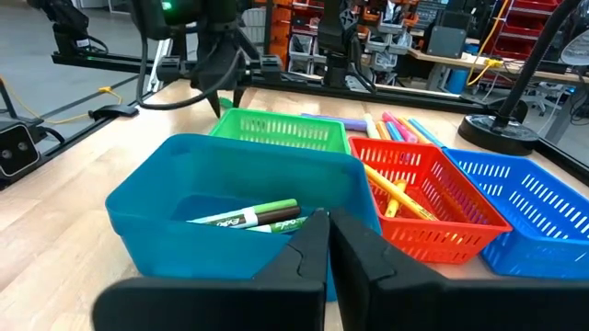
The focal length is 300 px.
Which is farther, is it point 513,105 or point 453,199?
point 513,105

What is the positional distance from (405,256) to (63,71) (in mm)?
3962

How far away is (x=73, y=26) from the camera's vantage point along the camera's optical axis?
637mm

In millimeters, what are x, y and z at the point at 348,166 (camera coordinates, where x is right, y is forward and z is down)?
(49, 283, -2)

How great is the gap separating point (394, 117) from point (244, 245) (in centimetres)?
46.8

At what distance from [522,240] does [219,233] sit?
0.234 m

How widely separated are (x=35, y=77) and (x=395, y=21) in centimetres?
319.7

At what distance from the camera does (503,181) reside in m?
0.371

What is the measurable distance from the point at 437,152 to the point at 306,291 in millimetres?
354

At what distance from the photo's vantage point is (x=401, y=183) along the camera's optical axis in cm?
36.0

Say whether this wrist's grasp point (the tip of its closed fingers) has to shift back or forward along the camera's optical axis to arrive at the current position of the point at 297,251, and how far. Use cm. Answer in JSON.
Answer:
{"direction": "back", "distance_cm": 3.8}

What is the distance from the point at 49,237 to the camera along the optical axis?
245 millimetres

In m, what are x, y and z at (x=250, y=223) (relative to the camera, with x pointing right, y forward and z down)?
(-0.041, 0.273, 0.049)

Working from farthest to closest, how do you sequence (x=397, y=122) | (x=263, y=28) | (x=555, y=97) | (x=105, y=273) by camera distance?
(x=555, y=97), (x=263, y=28), (x=397, y=122), (x=105, y=273)

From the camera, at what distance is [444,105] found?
0.693 m

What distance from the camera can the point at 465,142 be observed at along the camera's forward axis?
0.546m

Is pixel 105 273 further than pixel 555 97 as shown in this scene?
No

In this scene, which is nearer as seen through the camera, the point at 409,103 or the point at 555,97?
the point at 409,103

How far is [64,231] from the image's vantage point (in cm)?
25.3

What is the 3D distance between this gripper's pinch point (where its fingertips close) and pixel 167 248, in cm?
13.6

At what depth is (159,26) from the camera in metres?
0.329

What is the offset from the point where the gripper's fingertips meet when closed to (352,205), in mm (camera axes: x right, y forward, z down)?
(41, 170, 15)

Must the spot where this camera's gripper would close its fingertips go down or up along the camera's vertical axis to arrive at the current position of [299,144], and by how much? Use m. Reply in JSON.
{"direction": "up", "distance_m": 0.050}

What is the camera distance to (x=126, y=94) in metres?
2.706

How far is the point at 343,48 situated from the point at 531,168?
0.399 m

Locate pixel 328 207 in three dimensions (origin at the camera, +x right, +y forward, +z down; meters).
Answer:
(0.033, 0.309, 0.039)

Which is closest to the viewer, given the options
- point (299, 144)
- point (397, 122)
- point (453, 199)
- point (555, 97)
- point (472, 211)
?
point (472, 211)
